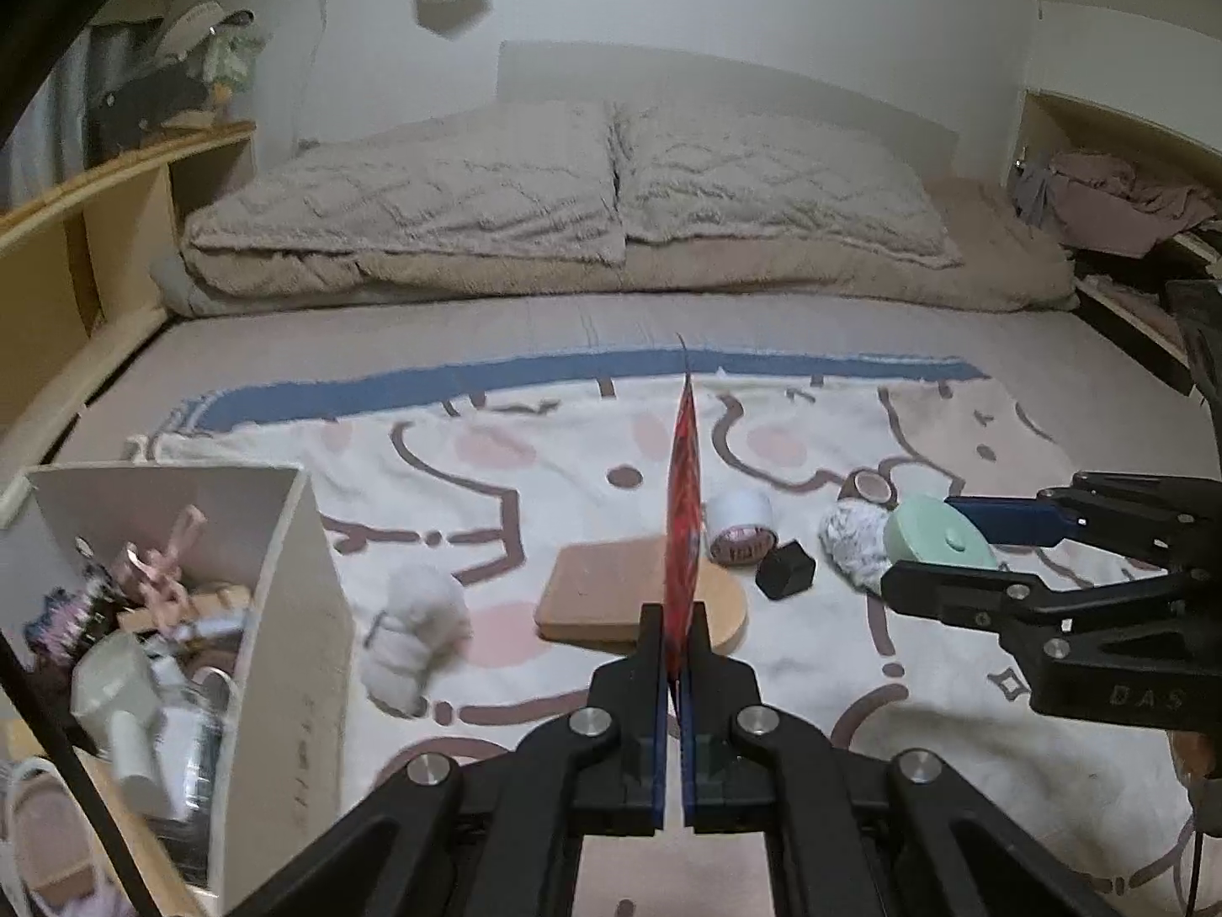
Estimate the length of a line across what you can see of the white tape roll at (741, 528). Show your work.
Physical size ≈ 4.7 cm
Edge pixels: (736, 489), (744, 565)
Size in pixels = sqrt((744 - 736)^2 + (565 - 489)^2) = 76 px
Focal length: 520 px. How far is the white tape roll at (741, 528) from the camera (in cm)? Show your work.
Distance from the camera = focal length * physical size / size in pixels = 520 * 4.7 / 76 = 32.2 cm
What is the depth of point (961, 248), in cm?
86.8
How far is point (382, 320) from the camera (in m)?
0.58
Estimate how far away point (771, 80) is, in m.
0.86
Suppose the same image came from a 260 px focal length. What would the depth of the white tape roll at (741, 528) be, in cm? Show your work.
Distance from the camera = focal length * physical size / size in pixels = 260 * 4.7 / 76 = 16.1 cm
